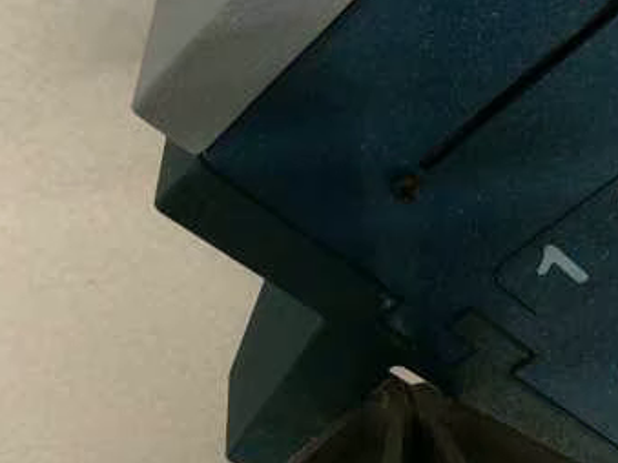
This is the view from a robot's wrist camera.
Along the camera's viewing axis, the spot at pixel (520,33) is 3.4 inches out.
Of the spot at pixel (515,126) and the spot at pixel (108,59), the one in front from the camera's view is the spot at pixel (515,126).
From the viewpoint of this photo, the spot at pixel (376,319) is 4.5 inches away.
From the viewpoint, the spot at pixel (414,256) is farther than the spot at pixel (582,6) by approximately 0.9 inches.
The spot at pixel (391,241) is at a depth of 4.1 inches.
